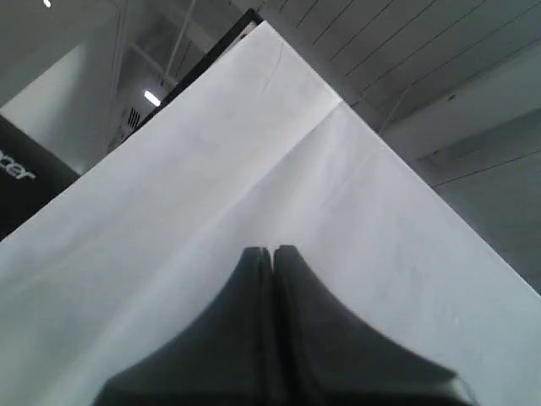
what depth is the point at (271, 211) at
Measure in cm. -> Around 75.4 cm.
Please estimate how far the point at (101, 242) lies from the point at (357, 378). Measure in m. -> Straight line: 0.675 m.
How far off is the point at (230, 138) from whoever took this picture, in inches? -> That's 29.3 in.
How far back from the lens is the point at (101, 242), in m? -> About 0.666 m.
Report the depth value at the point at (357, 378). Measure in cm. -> It's roughly 5.5 cm from the lens.
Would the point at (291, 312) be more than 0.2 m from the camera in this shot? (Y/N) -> N
